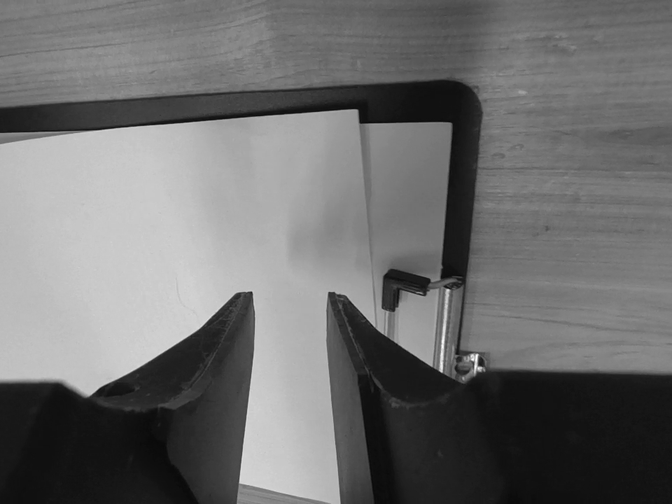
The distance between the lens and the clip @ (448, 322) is 171 mm.
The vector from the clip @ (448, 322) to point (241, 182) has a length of 91 mm.
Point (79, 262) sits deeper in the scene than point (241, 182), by 35 mm.
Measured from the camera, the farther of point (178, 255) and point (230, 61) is point (178, 255).
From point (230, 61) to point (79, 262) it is 120 mm.
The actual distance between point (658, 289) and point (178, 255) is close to 170 mm.
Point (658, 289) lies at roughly 154 mm from the camera.
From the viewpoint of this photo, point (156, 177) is 166 mm away.
